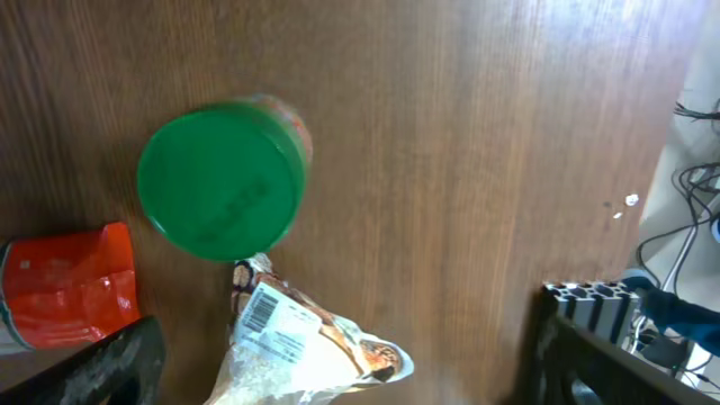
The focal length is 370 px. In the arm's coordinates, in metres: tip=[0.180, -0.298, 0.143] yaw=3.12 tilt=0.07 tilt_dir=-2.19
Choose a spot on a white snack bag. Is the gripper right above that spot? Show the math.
White snack bag: pixel (299, 349)
Spot straight below the gripper: (348, 170)
Error right in the picture ≈ -0.032 m
Error up in the picture ≈ -0.105 m
Picture right, in the arm's axes = (cos(yaw), sin(yaw)) = (cos(3.12), sin(3.12)) = (-1.000, 0.022)
Picture up, in the arm's axes = (-sin(yaw), cos(yaw)) = (-0.022, -1.000)
Move = error right × picture right + error up × picture up = -0.032 × (-1.000, 0.022) + (-0.105) × (-0.022, -1.000) = (0.034, 0.104) m
New position = tip + move = (0.180, -0.298) + (0.034, 0.104) = (0.214, -0.194) m
Distance to move = √(0.034² + 0.104²) = 0.109 m
Lined up (within 0.02 m)? 0.109 ≥ 0.02, so no
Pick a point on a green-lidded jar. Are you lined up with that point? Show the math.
Green-lidded jar: pixel (221, 179)
Spot straight below the gripper: (348, 170)
Error right in the picture ≈ -0.052 m
Error up in the picture ≈ 0.022 m (measured parallel to the ground, though from here the point appears below the landing spot)
Picture right, in the arm's axes = (cos(yaw), sin(yaw)) = (cos(3.12), sin(3.12)) = (-1.000, 0.022)
Picture up, in the arm's axes = (-sin(yaw), cos(yaw)) = (-0.022, -1.000)
Move = error right × picture right + error up × picture up = -0.052 × (-1.000, 0.022) + 0.022 × (-0.022, -1.000) = (0.052, -0.023) m
New position = tip + move = (0.180, -0.298) + (0.052, -0.023) = (0.232, -0.321) m
Distance to move = √(0.052² + (-0.023)²) = 0.057 m
Lined up (within 0.02 m)? 0.057 ≥ 0.02, so no
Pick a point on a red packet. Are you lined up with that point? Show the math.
Red packet: pixel (68, 286)
Spot straight below the gripper: (348, 170)
Error right in the picture ≈ -0.175 m
Error up in the picture ≈ -0.064 m
Picture right, in the arm's axes = (cos(yaw), sin(yaw)) = (cos(3.12), sin(3.12)) = (-1.000, 0.022)
Picture up, in the arm's axes = (-sin(yaw), cos(yaw)) = (-0.022, -1.000)
Move = error right × picture right + error up × picture up = -0.175 × (-1.000, 0.022) + (-0.064) × (-0.022, -1.000) = (0.176, 0.060) m
New position = tip + move = (0.180, -0.298) + (0.176, 0.060) = (0.356, -0.238) m
Distance to move = √(0.176² + 0.060²) = 0.186 m
Lined up (within 0.02 m)? 0.186 ≥ 0.02, so no
